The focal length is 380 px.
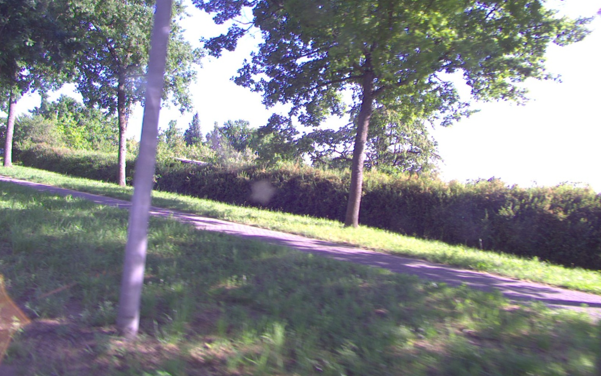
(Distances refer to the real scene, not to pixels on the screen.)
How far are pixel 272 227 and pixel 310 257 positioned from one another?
4210 mm

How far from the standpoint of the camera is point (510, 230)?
12394 millimetres

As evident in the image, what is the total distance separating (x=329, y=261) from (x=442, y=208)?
27.8 feet

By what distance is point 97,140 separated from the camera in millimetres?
54995

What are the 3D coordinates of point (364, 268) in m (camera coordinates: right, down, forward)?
(1.07, 1.29, 6.32)

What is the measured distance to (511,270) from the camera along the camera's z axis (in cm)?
789

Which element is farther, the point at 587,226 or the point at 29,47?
the point at 587,226

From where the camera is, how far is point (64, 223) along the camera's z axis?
7.91 meters

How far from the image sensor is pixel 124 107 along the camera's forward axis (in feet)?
60.9

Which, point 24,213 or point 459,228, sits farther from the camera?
point 459,228

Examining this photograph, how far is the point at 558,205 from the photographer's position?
1208 cm

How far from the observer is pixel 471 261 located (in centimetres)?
847

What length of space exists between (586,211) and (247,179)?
1442 cm

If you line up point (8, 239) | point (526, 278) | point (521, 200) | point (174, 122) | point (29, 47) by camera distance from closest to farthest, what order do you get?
1. point (8, 239)
2. point (526, 278)
3. point (29, 47)
4. point (521, 200)
5. point (174, 122)

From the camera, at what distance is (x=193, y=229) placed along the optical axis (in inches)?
351

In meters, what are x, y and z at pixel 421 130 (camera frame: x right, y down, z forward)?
(8.10, -3.66, 25.28)

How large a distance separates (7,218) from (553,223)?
14.3m

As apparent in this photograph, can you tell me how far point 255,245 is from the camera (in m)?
7.05

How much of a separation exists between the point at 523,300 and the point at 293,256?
3750 mm

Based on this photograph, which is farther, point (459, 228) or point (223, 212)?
point (459, 228)

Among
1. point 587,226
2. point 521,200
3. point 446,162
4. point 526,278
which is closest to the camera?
point 526,278

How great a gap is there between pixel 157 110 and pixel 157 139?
0.22 m

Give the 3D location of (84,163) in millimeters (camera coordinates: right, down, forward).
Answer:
(-16387, -1778, 29199)
